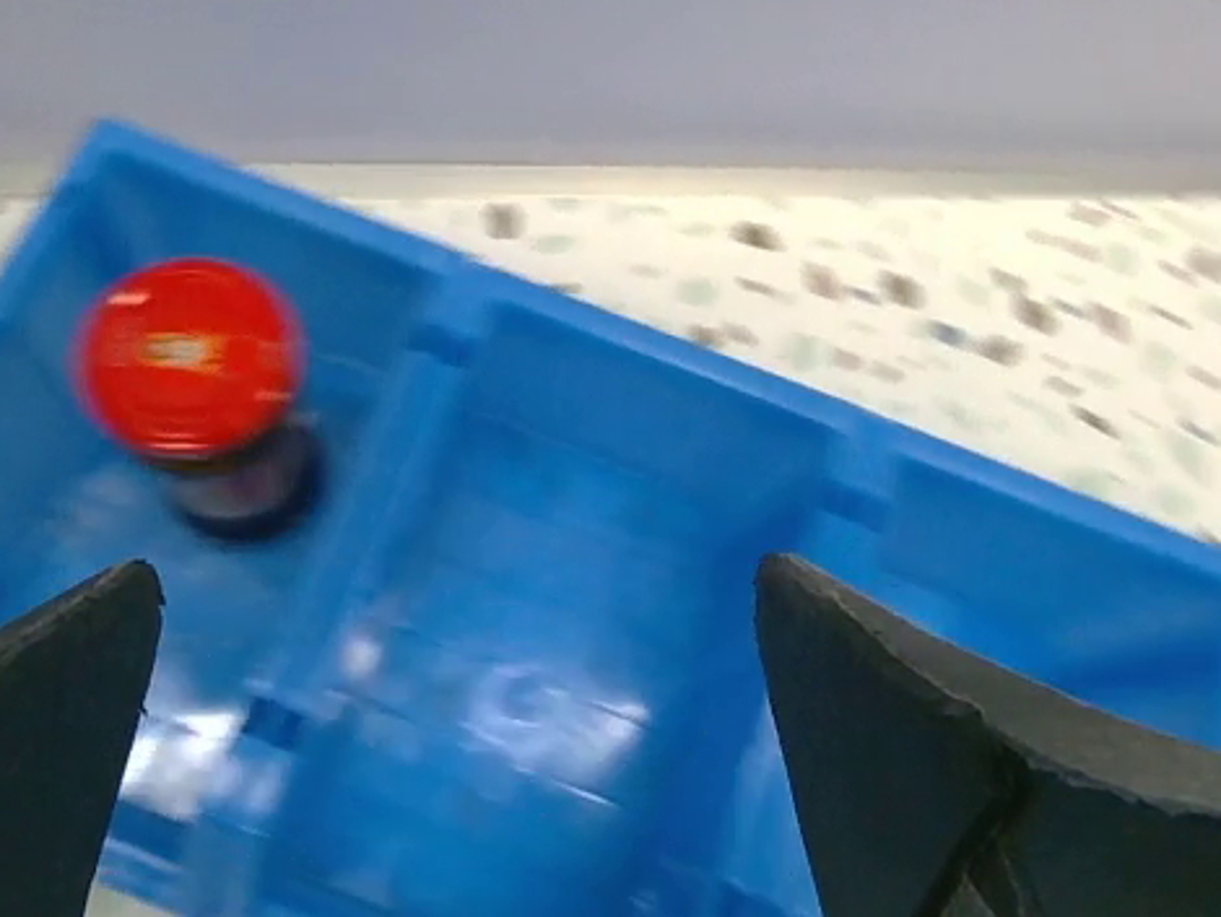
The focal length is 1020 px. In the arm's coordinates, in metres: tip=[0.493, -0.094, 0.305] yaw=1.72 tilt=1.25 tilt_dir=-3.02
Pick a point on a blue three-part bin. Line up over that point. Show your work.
Blue three-part bin: pixel (455, 759)
Spot straight below the gripper: (423, 742)
Offset right in the picture ≈ 0.013 m
Offset up in the picture ≈ -0.007 m
Picture right, in the arm's axes = (cos(yaw), sin(yaw)) = (cos(1.72), sin(1.72)) = (-0.149, 0.989)
Picture up, in the arm's axes = (-sin(yaw), cos(yaw)) = (-0.989, -0.149)
Move = offset right · picture right + offset up · picture up = 0.013 · (-0.149, 0.989) + (-0.007) · (-0.989, -0.149) = (0.005, 0.014) m
Goal = tip + move = (0.493, -0.094) + (0.005, 0.014) = (0.498, -0.080) m
Distance to move = √(0.005² + 0.014²) = 0.015 m
Already lined up (within 0.02 m)? 0.015 < 0.02, so yes
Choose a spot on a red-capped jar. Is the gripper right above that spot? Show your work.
Red-capped jar: pixel (196, 359)
Spot straight below the gripper: (423, 742)
Offset right in the picture ≈ -0.075 m
Offset up in the picture ≈ 0.099 m
Picture right, in the arm's axes = (cos(yaw), sin(yaw)) = (cos(1.72), sin(1.72)) = (-0.149, 0.989)
Picture up, in the arm's axes = (-sin(yaw), cos(yaw)) = (-0.989, -0.149)
Move = offset right · picture right + offset up · picture up = -0.075 · (-0.149, 0.989) + 0.099 · (-0.989, -0.149) = (-0.087, -0.089) m
Goal = tip + move = (0.493, -0.094) + (-0.087, -0.089) = (0.406, -0.183) m
Distance to move = √((-0.087)² + (-0.089)²) = 0.124 m
Lined up (within 0.02 m)? 0.124 ≥ 0.02, so no
